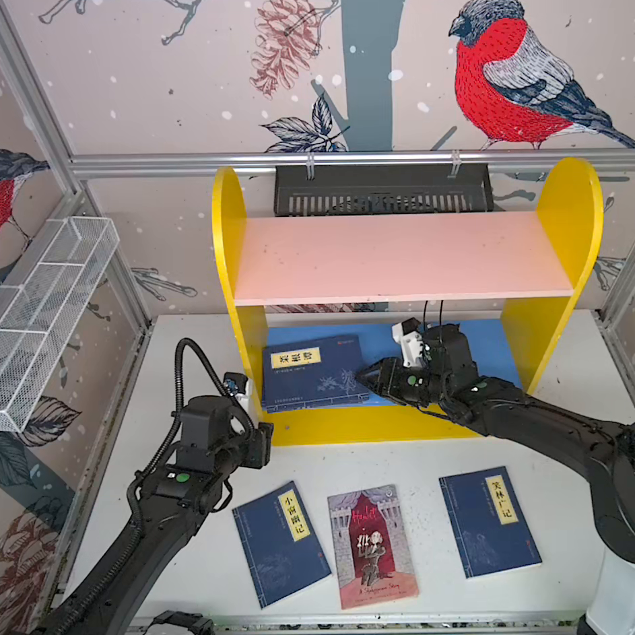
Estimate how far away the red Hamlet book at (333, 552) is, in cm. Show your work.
Opposite edges: (326, 495), (340, 609)
Physical size: about 19.4 cm
Apparent size = sqrt((340 - 326)^2 + (609 - 495)^2) = 115 px
Focal length: about 490 px
Distance = focal length * physical size / apparent size = 490 * 19.4 / 115 = 82.7 cm
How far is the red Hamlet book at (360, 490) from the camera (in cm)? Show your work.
Opposite edges: (326, 495), (395, 485)
Physical size: about 13.2 cm
Apparent size = sqrt((395 - 326)^2 + (495 - 485)^2) = 70 px
Distance = focal length * physical size / apparent size = 490 * 13.2 / 70 = 92.4 cm
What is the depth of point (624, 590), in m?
0.569
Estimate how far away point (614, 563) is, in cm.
55.4
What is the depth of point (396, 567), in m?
0.831
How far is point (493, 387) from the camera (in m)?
0.703
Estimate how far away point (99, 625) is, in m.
0.427
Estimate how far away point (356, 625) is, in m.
0.808
